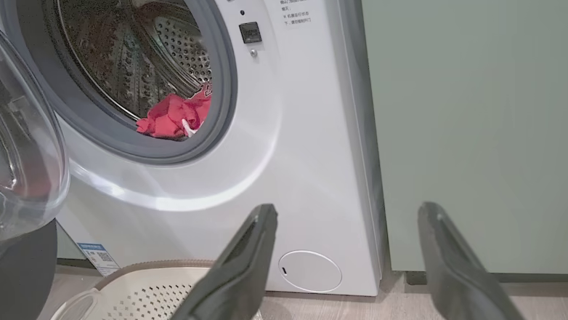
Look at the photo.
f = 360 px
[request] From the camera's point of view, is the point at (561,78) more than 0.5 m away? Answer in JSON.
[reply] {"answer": false}
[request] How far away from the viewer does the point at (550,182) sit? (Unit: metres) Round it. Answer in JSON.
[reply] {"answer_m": 0.42}
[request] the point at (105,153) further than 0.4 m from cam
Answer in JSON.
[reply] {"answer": true}
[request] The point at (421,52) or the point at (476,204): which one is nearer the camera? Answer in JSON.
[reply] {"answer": "point at (421,52)"}
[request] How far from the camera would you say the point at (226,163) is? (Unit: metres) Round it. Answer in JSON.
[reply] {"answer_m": 0.58}
